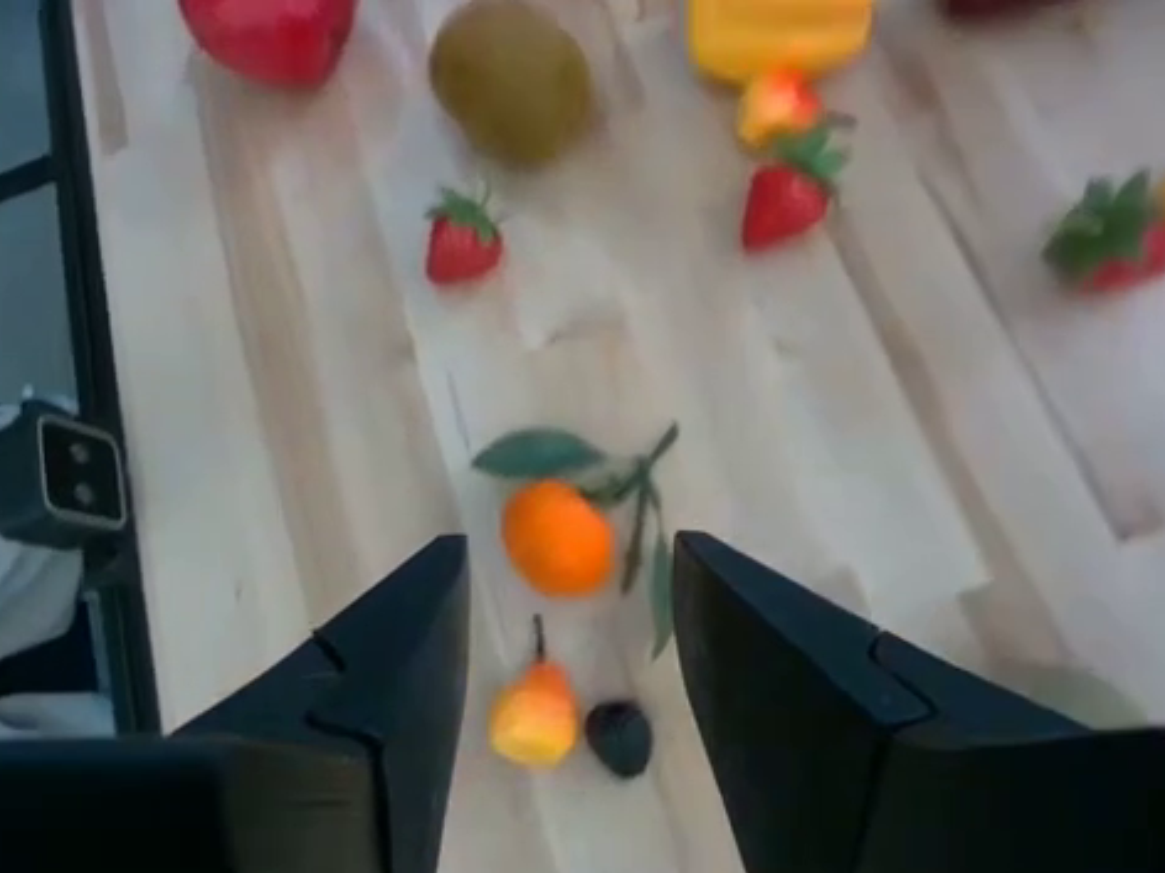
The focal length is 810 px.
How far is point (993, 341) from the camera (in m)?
0.301
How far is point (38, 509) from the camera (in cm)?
29.9
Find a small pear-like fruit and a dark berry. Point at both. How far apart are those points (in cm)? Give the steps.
Small pear-like fruit: pixel (539, 718), depth ≈ 27.1 cm
Dark berry: pixel (615, 738), depth ≈ 27.2 cm
Gap in the image plane ≈ 2.7 cm
Depth gap = 27.2 − 27.1 = 0.1 cm
Total distance = √(gap in the image plane² + depth gap²) = √(2.7² + 0.1²) = 2.7 cm
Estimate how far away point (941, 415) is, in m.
0.298
